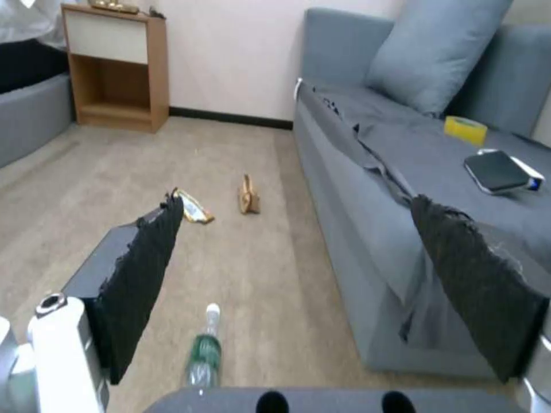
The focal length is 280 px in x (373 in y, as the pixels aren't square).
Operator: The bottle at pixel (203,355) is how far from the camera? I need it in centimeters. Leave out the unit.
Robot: 52.0
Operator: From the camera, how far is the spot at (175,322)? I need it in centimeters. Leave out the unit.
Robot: 64.6
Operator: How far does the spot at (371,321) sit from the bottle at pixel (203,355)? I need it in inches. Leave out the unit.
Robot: 13.5
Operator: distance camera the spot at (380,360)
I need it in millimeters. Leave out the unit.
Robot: 606
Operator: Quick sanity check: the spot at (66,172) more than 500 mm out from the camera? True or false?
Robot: True.
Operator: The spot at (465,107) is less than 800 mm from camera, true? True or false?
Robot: False.
